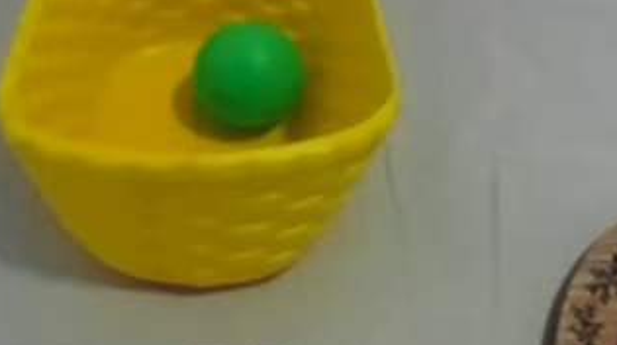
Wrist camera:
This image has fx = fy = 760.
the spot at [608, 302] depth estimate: 41.4 centimetres.
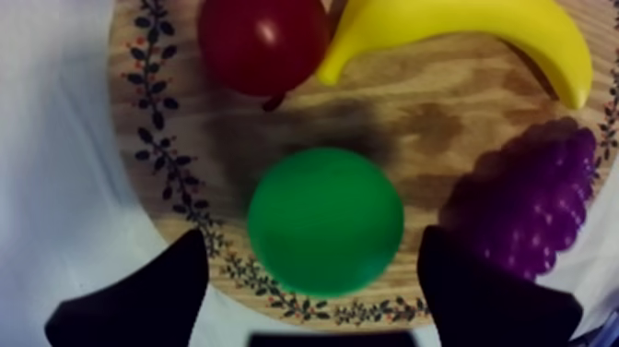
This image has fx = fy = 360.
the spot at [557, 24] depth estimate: 13.1 centimetres.
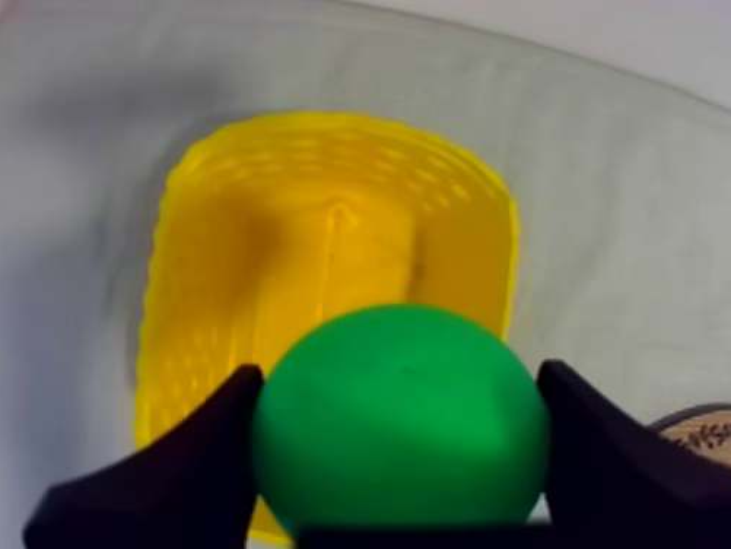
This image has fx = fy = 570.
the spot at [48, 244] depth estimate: 38.0 centimetres.
